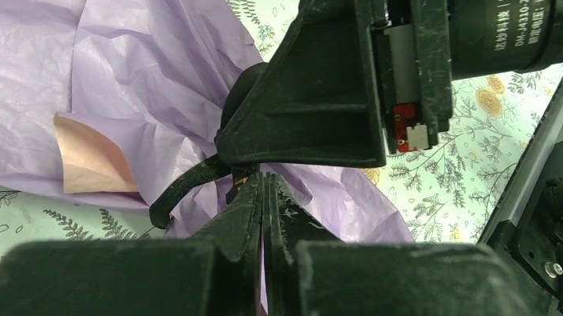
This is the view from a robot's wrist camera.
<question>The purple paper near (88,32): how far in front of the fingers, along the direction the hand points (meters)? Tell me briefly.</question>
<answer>About 0.11 m.</answer>
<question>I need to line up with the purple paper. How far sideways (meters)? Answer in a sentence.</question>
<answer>I'd say 0.11 m left.</answer>
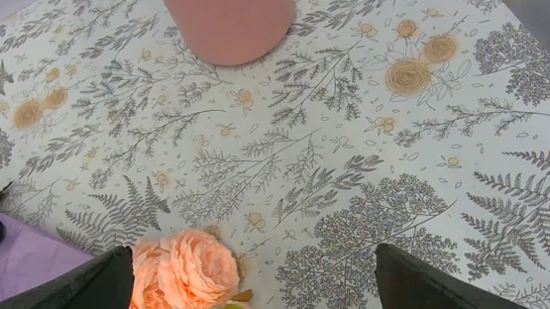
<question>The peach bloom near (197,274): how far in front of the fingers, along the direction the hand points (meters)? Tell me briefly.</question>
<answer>About 0.09 m.</answer>
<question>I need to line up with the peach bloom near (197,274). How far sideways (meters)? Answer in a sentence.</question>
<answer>I'd say 0.04 m left.</answer>
